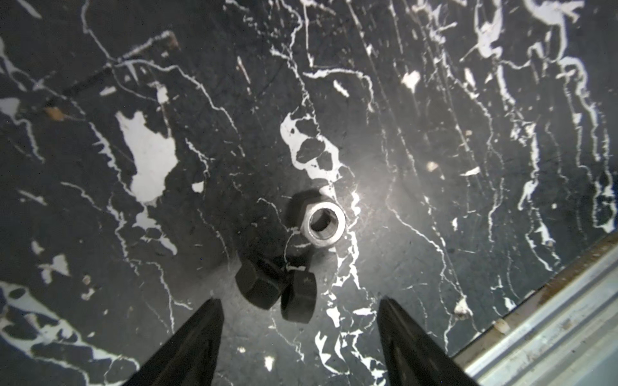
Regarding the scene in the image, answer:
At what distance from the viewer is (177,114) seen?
0.105 meters

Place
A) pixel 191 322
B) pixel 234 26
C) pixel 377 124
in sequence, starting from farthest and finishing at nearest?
pixel 377 124 > pixel 234 26 > pixel 191 322

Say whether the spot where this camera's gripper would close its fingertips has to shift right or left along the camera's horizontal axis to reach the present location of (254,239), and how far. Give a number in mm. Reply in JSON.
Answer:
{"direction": "left", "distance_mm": 27}

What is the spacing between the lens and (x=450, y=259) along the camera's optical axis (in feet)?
0.487

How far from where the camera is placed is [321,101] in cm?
11.6

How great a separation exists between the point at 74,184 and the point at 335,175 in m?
0.128

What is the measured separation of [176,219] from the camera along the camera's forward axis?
0.366ft

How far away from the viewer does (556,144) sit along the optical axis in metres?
0.151

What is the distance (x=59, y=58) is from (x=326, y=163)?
0.128m

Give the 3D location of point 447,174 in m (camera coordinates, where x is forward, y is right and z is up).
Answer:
(0.138, 0.093, 0.008)

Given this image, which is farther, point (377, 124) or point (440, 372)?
point (377, 124)

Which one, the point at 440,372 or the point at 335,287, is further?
the point at 335,287

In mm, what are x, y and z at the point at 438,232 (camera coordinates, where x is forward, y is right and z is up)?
(143, 91, -28)

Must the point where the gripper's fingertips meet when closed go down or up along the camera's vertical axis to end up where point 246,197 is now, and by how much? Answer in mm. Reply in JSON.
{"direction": "up", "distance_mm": 46}

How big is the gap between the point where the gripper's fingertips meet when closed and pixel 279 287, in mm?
15

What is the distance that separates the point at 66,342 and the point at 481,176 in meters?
0.256

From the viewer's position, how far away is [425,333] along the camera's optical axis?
0.071m

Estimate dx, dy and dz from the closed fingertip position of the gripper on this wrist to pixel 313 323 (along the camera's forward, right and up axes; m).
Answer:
(0.040, 0.007, -0.029)

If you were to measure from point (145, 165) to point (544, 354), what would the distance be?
32.1 cm

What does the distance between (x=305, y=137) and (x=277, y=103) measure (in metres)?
0.022

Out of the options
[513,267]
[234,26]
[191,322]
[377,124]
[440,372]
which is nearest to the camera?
[440,372]

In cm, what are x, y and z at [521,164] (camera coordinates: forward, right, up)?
(14.8, 15.0, 1.5)

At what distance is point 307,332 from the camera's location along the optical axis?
13.6cm

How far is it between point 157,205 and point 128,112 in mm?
43

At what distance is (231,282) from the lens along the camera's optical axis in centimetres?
12.2

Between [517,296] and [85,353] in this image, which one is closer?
[85,353]

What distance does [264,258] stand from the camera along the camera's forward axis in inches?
4.73
